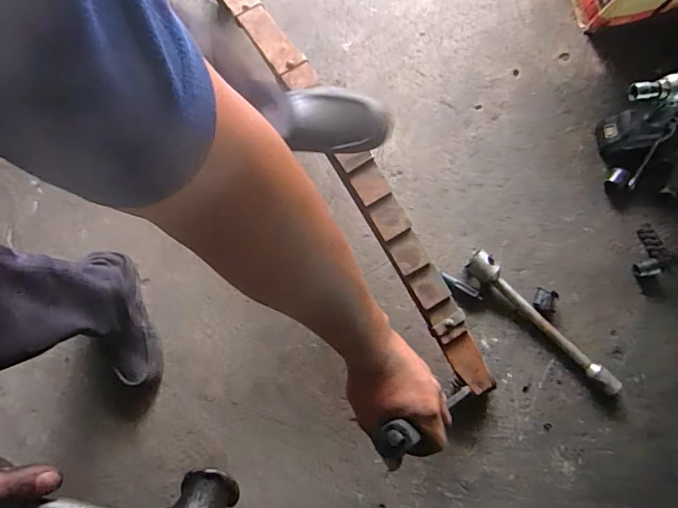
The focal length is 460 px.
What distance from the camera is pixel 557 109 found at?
3.671 feet

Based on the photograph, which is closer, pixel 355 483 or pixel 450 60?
pixel 355 483

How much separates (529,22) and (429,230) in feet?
2.015

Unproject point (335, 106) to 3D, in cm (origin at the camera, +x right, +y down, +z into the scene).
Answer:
(-0.5, -24.0, 75.1)

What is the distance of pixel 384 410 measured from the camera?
44.5 centimetres

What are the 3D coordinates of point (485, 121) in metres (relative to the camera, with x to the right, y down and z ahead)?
(0.355, -0.321, 1.112)

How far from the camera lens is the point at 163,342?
1.031m

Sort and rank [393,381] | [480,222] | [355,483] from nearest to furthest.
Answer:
[393,381]
[355,483]
[480,222]

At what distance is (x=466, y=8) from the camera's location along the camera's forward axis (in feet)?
3.854

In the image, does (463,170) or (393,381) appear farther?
(463,170)

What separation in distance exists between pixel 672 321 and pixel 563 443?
1.176 feet

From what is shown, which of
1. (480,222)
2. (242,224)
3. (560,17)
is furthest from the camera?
(560,17)

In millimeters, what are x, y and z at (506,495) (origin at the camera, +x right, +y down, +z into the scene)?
(340, 492, 929)

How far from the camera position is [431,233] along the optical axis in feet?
3.441

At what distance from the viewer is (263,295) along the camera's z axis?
1.162 feet

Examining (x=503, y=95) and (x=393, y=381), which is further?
(x=503, y=95)

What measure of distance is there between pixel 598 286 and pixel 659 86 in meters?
0.419

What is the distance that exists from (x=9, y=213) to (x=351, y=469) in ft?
3.130

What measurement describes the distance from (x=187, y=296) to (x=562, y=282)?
83.9cm

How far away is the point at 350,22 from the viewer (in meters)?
1.181

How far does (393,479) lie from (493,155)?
29.79 inches

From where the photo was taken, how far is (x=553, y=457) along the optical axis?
944 mm

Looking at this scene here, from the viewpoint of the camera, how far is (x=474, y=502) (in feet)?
3.026
